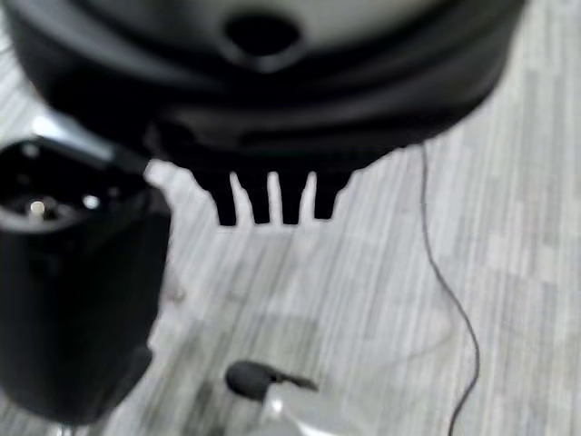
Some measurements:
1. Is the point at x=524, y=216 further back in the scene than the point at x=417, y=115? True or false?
True
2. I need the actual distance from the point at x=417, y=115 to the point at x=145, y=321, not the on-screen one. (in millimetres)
Somewhere around 90 mm.
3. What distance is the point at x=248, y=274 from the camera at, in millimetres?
Roughly 652 mm.
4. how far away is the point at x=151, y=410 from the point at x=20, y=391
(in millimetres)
roughly 617 mm
